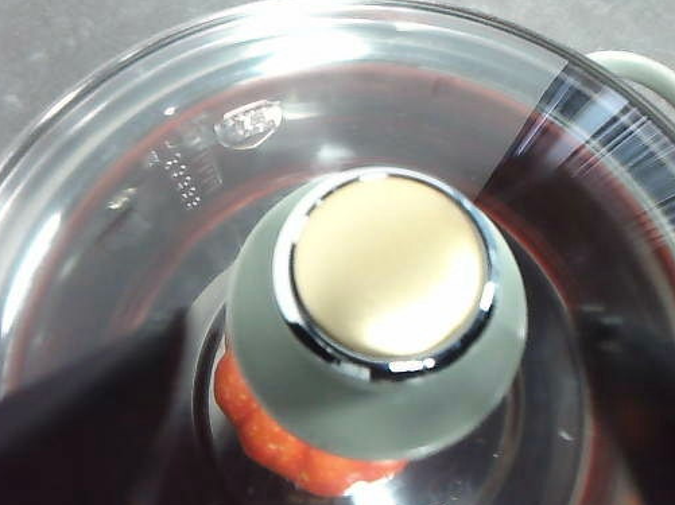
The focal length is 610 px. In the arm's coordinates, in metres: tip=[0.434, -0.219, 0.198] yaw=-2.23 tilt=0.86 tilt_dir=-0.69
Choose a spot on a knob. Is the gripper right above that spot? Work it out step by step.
Knob: at (388, 307)
Spot straight below the gripper: (384, 323)
Offset right in the picture ≈ 0.001 m
Offset up in the picture ≈ -0.001 m
Picture right, in the arm's axes = (cos(yaw), sin(yaw)) = (cos(-2.23), sin(-2.23)) = (-0.612, -0.790)
Picture up, in the arm's axes = (-sin(yaw), cos(yaw)) = (0.790, -0.612)
Move = offset right * picture right + offset up * picture up = 0.001 * (-0.612, -0.790) + (-0.001) * (0.790, -0.612) = (-0.001, 0.000) m
Target = tip + move = (0.434, -0.219) + (-0.001, 0.000) = (0.433, -0.219) m
Distance to move = sqrt((-0.001)^2 + 0.000^2) = 0.001 m
Lined up (within 0.02 m)? 0.001 < 0.02, so yes
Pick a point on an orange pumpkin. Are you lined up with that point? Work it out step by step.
Orange pumpkin: at (287, 453)
Spot straight below the gripper: (384, 323)
Offset right in the picture ≈ -0.011 m
Offset up in the picture ≈ -0.034 m
Picture right, in the arm's axes = (cos(yaw), sin(yaw)) = (cos(-2.23), sin(-2.23)) = (-0.612, -0.790)
Picture up, in the arm's axes = (-sin(yaw), cos(yaw)) = (0.790, -0.612)
Move = offset right * picture right + offset up * picture up = -0.011 * (-0.612, -0.790) + (-0.034) * (0.790, -0.612) = (-0.020, 0.029) m
Target = tip + move = (0.434, -0.219) + (-0.020, 0.029) = (0.414, -0.190) m
Distance to move = sqrt((-0.020)^2 + 0.029^2) = 0.035 m
Lined up (within 0.02 m)? 0.035 >= 0.02, so no
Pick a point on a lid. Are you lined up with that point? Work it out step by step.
Lid: at (147, 173)
Spot straight below the gripper: (384, 323)
Offset right in the picture ≈ -0.076 m
Offset up in the picture ≈ 0.065 m
Picture right, in the arm's axes = (cos(yaw), sin(yaw)) = (cos(-2.23), sin(-2.23)) = (-0.612, -0.790)
Picture up, in the arm's axes = (-sin(yaw), cos(yaw)) = (0.790, -0.612)
Move = offset right * picture right + offset up * picture up = -0.076 * (-0.612, -0.790) + 0.065 * (0.790, -0.612) = (0.098, 0.020) m
Target = tip + move = (0.434, -0.219) + (0.098, 0.020) = (0.532, -0.199) m
Distance to move = sqrt(0.098^2 + 0.020^2) = 0.100 m
Lined up (within 0.02 m)? 0.100 >= 0.02, so no
